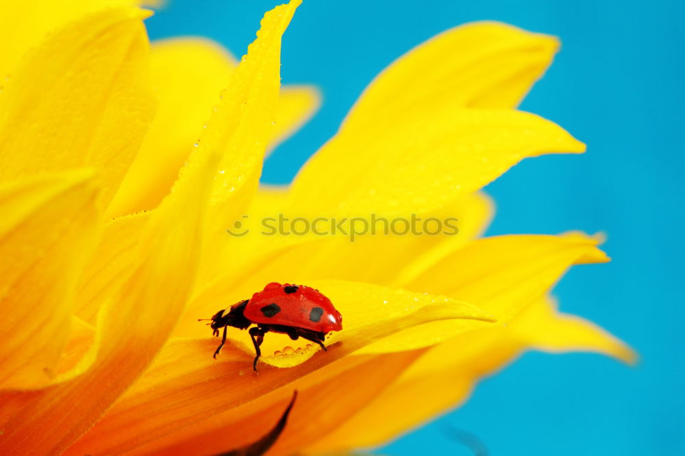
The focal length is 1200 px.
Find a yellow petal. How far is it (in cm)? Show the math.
Pixel: (231, 387)
Opposite edges: (74, 452), (468, 305)
Apparent span = sqrt((468 - 74)^2 + (452 - 305)^2) = 421 px
Physical span: about 2.4 cm
Distance = focal length * physical span / apparent span = 1200 * 2.4 / 421 = 6.8 cm
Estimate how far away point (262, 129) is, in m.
0.071
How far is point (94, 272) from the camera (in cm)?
7.0
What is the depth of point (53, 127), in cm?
6.5
